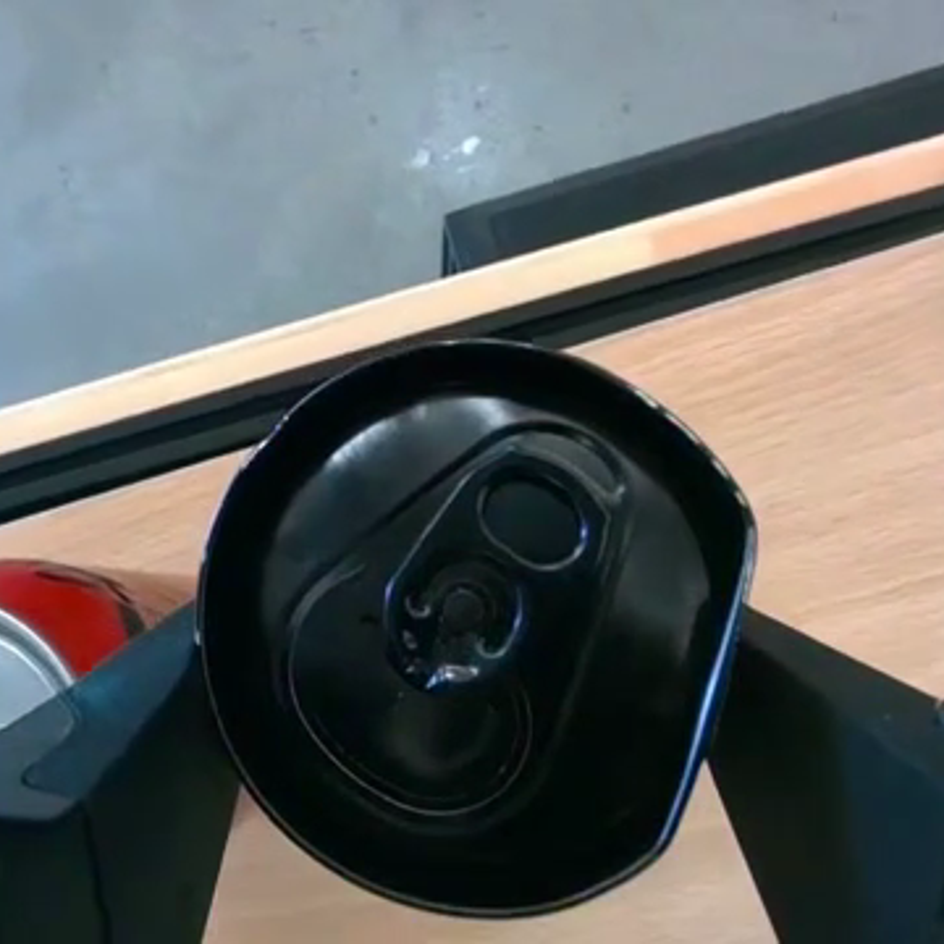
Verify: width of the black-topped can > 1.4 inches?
yes

